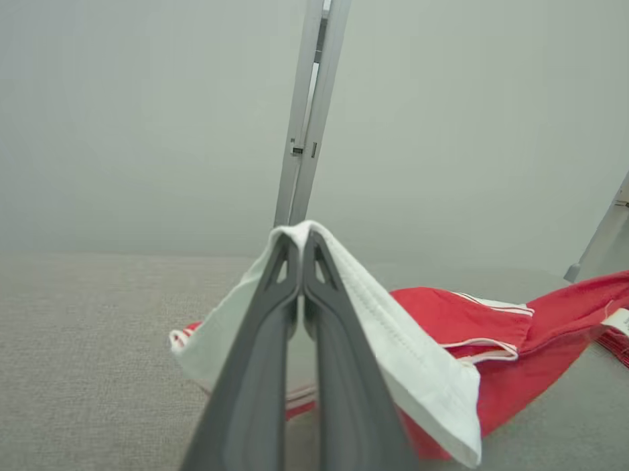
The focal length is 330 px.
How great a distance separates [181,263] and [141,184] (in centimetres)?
32.3

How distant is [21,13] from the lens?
47.4 centimetres

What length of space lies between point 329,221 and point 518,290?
404mm

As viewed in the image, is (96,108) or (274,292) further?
(96,108)

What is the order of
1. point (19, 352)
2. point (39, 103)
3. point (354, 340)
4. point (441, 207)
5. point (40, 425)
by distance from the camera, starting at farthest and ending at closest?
point (441, 207)
point (39, 103)
point (19, 352)
point (40, 425)
point (354, 340)

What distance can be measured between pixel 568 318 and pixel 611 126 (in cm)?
93.7

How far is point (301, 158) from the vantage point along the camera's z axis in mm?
718

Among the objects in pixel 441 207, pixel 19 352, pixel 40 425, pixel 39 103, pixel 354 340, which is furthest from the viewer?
pixel 441 207

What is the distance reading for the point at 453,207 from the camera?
87.8cm

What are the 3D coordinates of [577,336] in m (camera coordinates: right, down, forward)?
(0.193, 0.074, 0.249)

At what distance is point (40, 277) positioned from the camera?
13.61 inches

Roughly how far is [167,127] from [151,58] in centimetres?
12.5

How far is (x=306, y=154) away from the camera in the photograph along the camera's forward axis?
716 millimetres

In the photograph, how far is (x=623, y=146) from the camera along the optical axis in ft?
3.062

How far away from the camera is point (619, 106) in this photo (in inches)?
34.21

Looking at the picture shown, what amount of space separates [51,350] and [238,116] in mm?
516

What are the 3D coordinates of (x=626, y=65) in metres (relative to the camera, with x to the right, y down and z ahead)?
(0.793, -0.432, 0.822)

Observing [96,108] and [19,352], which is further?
[96,108]

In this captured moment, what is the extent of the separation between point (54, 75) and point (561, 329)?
0.792 metres

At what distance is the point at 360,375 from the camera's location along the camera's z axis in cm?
6.4

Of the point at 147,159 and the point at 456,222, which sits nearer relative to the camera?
the point at 147,159

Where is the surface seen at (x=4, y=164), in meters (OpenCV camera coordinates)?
(-0.606, -0.137, 0.570)

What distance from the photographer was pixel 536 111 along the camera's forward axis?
813mm
